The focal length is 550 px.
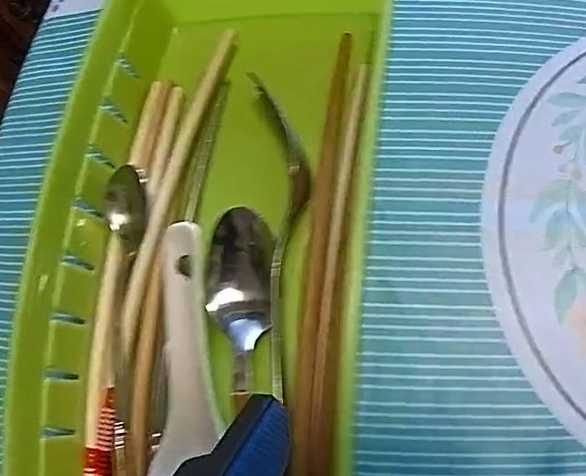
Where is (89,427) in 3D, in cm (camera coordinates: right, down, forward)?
(-8.1, 6.8, 19.2)

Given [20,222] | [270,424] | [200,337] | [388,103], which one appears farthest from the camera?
[20,222]

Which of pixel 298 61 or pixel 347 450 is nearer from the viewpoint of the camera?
pixel 347 450

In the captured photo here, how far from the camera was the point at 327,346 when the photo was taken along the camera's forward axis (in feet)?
0.59

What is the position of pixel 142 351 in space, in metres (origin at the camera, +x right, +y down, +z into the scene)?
(-0.056, 0.039, 0.192)

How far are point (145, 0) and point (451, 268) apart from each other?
0.17 metres

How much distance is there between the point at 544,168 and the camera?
0.19m

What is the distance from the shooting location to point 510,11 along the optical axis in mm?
211

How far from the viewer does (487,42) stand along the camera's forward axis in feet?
0.68

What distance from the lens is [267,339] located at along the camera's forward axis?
18.7 cm

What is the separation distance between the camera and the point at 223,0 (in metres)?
0.23

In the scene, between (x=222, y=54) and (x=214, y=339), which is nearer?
(x=214, y=339)

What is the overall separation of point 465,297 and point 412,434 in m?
0.05

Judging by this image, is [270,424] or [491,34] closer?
[270,424]

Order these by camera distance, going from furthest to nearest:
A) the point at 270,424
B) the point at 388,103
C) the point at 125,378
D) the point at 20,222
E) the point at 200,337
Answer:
1. the point at 20,222
2. the point at 388,103
3. the point at 125,378
4. the point at 200,337
5. the point at 270,424

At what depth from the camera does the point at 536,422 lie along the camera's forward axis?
0.529ft

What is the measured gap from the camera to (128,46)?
8.50 inches

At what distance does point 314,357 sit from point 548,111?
5.00 inches

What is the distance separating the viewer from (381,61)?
162 millimetres

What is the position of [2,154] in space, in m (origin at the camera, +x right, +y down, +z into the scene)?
(-0.154, -0.043, 0.256)

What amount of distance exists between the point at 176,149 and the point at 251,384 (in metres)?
0.09

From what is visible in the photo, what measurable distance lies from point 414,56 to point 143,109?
0.12m
